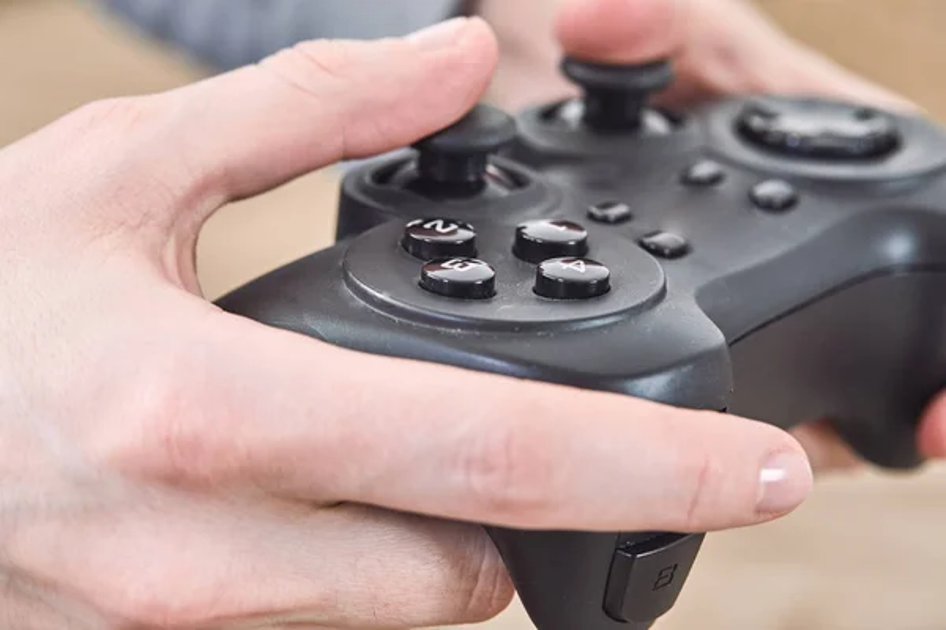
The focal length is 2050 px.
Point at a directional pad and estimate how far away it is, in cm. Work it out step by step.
Location: (819, 131)
Edge pixels: (737, 123), (899, 137)
Size in pixels = √((899 − 737)² + (137 − 123)²) = 163 px
True size ≈ 2.8 cm
Distance from the camera = focal length × true size / size in pixels = 2050 × 2.8 / 163 = 35.2 cm
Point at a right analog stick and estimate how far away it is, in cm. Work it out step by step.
Location: (617, 90)
Edge pixels: (568, 77), (669, 85)
Size in pixels = √((669 − 568)² + (85 − 77)²) = 101 px
True size ≈ 1.8 cm
Distance from the camera = focal length × true size / size in pixels = 2050 × 1.8 / 101 = 36.5 cm
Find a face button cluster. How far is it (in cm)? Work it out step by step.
Location: (527, 246)
Edge pixels: (401, 246), (609, 270)
Size in pixels = √((609 − 401)² + (270 − 246)²) = 209 px
True size ≈ 2.9 cm
Distance from the camera = focal length × true size / size in pixels = 2050 × 2.9 / 209 = 28.4 cm
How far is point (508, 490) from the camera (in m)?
0.248
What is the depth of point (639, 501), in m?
0.250
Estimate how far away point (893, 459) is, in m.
0.356
